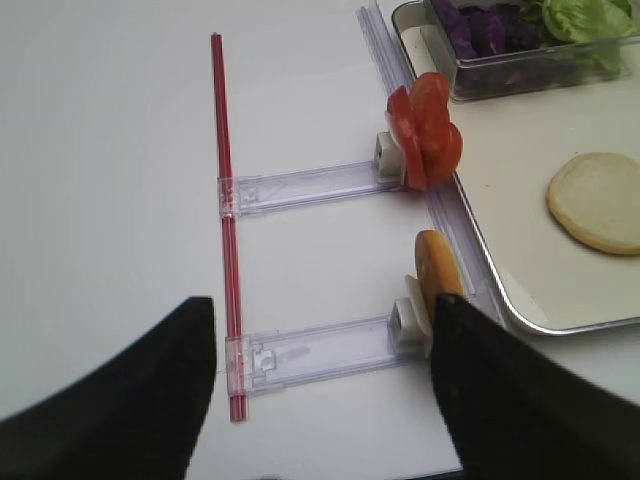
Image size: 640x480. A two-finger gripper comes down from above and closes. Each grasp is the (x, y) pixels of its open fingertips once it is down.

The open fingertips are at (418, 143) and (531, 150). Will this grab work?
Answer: No

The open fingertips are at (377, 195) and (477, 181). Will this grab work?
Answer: No

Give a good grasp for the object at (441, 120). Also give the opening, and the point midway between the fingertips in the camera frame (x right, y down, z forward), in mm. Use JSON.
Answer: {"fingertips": [[362, 150], [463, 139]], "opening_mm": 81, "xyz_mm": [74, -58, 394]}

